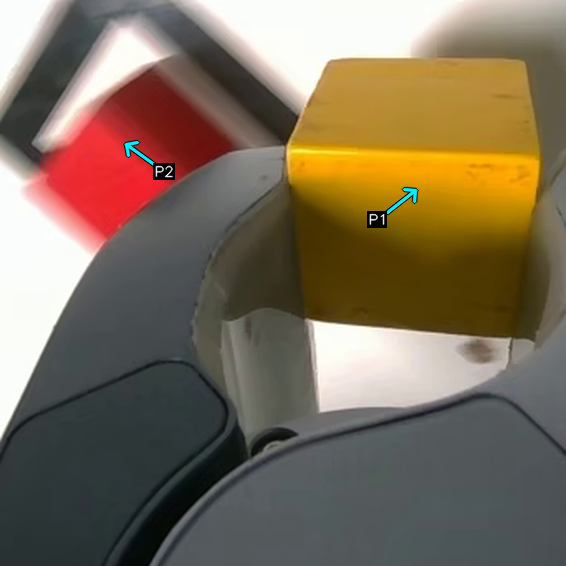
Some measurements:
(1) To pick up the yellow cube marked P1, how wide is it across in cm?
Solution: 3.8 cm
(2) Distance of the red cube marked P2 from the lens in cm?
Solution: 17.7 cm
